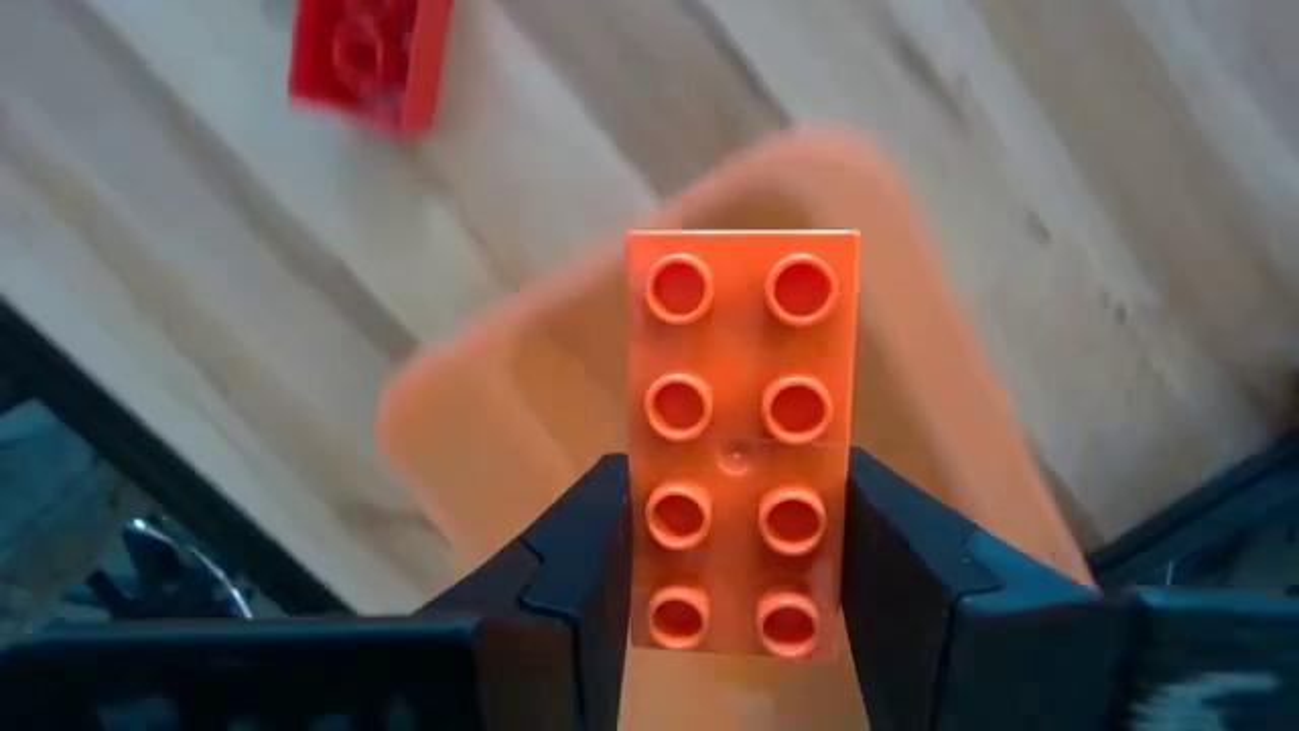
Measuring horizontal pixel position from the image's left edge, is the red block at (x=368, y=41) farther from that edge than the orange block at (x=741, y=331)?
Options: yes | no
no
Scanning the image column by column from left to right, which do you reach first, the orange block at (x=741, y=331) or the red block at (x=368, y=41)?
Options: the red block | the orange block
the red block
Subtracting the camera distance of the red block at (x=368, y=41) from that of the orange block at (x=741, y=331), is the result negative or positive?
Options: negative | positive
negative
